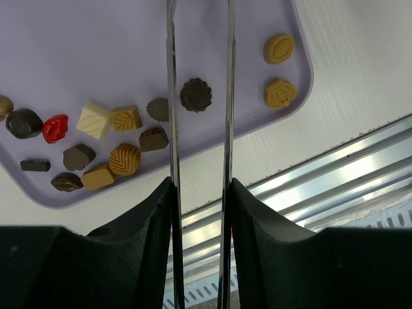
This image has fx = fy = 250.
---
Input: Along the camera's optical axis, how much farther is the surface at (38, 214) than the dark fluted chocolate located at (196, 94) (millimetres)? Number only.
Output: 75
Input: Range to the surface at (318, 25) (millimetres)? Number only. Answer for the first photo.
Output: 206
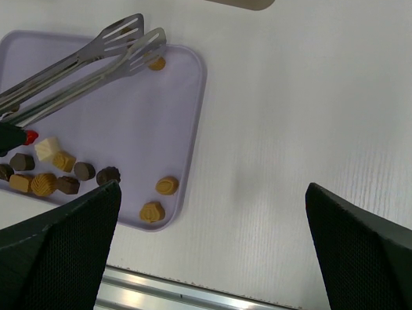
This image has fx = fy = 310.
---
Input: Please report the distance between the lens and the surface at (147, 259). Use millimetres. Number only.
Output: 371
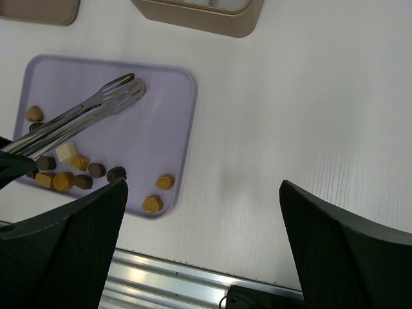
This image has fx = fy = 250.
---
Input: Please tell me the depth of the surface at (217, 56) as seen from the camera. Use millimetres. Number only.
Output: 352
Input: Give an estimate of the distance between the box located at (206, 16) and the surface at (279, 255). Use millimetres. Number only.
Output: 317
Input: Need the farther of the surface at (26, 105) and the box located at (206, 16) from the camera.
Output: surface at (26, 105)
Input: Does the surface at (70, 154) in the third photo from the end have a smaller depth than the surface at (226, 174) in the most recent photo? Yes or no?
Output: Yes
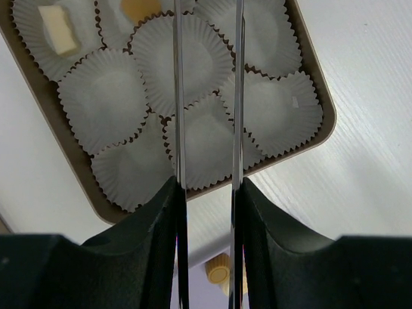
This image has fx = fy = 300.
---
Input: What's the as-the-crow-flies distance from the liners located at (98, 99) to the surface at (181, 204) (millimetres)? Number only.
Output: 152
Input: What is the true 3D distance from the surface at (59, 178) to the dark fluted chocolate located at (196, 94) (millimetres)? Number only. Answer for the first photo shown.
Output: 166
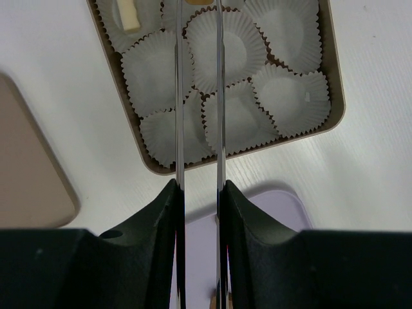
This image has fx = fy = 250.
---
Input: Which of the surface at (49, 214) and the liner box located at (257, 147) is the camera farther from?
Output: surface at (49, 214)
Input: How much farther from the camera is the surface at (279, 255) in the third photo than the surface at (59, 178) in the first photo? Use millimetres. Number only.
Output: 62
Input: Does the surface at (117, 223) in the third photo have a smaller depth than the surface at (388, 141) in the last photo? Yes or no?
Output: Yes
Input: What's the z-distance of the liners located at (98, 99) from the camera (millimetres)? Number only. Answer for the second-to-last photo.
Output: 241
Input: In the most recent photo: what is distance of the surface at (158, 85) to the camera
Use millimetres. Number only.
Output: 251
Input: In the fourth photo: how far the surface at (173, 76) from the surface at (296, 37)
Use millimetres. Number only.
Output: 95
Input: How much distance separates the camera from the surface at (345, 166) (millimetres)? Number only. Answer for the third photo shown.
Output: 304
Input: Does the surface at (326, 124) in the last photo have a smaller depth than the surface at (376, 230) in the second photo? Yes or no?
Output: No
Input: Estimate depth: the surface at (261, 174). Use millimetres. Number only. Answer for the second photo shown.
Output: 335
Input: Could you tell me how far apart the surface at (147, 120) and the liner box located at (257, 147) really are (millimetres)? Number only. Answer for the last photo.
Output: 109
